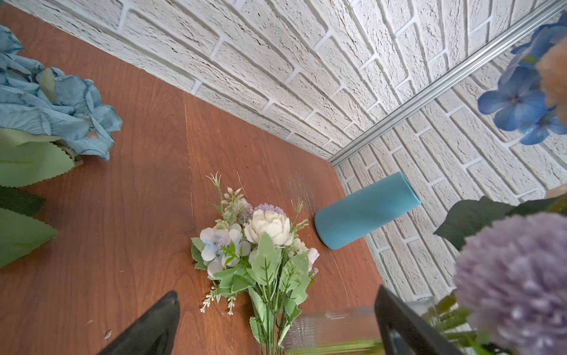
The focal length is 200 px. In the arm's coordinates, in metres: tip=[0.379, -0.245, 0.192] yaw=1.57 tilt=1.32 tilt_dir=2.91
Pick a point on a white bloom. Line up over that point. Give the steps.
White bloom: at (268, 222)
Spot straight below the gripper: (152, 347)
Error right in the picture ≈ 0.052 m
Error up in the picture ≈ 0.100 m
Picture right, in the arm's axes = (cos(yaw), sin(yaw)) = (cos(1.57), sin(1.57)) = (0.001, 1.000)
Picture up, in the arm's axes = (-sin(yaw), cos(yaw)) = (-1.000, 0.001)
Move = error right * picture right + error up * picture up = 0.052 * (0.001, 1.000) + 0.100 * (-1.000, 0.001) = (-0.100, 0.052) m
Target = tip + move = (0.379, -0.245) + (-0.100, 0.052) = (0.279, -0.193) m
Distance to move = sqrt((-0.100)^2 + 0.052^2) = 0.113 m
Already lined up (within 0.02 m)? 0.113 >= 0.02, so no
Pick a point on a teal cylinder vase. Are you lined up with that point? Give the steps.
Teal cylinder vase: at (371, 207)
Spot straight below the gripper: (152, 347)
Error right in the picture ≈ 0.293 m
Error up in the picture ≈ 0.222 m
Picture right, in the arm's axes = (cos(yaw), sin(yaw)) = (cos(1.57), sin(1.57)) = (0.001, 1.000)
Picture up, in the arm's axes = (-sin(yaw), cos(yaw)) = (-1.000, 0.001)
Move = error right * picture right + error up * picture up = 0.293 * (0.001, 1.000) + 0.222 * (-1.000, 0.001) = (-0.222, 0.293) m
Target = tip + move = (0.379, -0.245) + (-0.222, 0.293) = (0.157, 0.048) m
Distance to move = sqrt((-0.222)^2 + 0.293^2) = 0.368 m
Lined up (within 0.02 m)? 0.368 >= 0.02, so no
